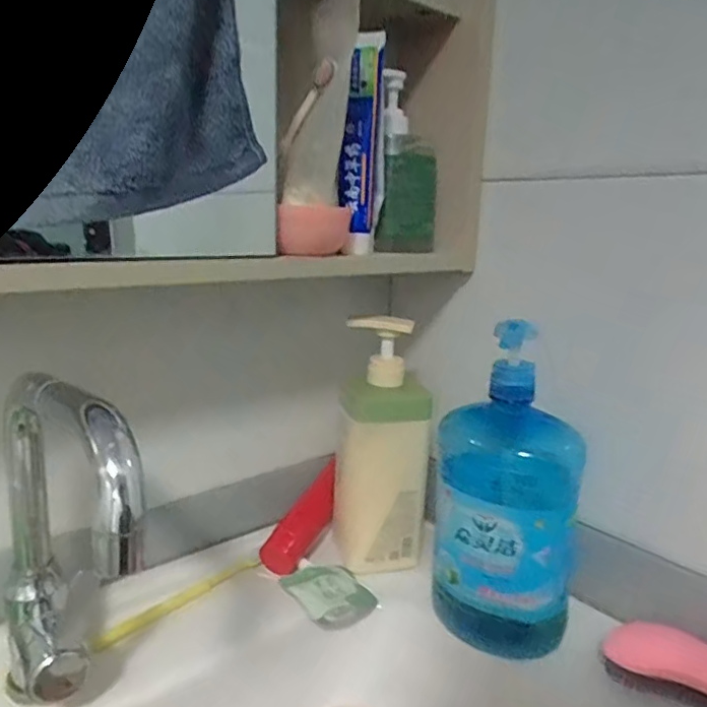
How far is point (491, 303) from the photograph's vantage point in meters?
0.71

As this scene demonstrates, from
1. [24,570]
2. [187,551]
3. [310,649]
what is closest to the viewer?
[24,570]

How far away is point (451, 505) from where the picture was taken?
46.6 cm

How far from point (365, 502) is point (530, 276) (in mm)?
328

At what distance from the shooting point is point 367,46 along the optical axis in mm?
474

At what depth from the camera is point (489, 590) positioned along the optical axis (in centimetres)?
45.4

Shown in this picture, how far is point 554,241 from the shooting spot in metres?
0.60

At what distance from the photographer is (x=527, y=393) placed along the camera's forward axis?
0.45m

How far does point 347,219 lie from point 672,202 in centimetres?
26.3

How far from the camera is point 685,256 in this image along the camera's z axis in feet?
1.89

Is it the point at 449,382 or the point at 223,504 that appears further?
the point at 449,382

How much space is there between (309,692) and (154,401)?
11.49 inches

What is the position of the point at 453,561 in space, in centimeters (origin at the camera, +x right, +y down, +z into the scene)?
(8.1, 16.8, 47.3)

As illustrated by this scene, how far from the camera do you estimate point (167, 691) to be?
0.44 meters

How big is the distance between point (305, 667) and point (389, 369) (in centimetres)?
27.4

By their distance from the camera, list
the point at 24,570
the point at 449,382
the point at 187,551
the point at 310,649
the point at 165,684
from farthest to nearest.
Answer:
1. the point at 449,382
2. the point at 187,551
3. the point at 310,649
4. the point at 165,684
5. the point at 24,570

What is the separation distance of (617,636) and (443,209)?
43.4 centimetres

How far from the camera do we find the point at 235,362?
0.56m

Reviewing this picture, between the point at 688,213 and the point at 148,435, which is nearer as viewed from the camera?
the point at 688,213

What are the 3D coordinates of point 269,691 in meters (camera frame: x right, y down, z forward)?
(-0.070, 0.284, 0.489)

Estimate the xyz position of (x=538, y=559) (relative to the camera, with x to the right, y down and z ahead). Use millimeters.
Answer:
(137, 152, 431)

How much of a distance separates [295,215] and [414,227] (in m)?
0.15
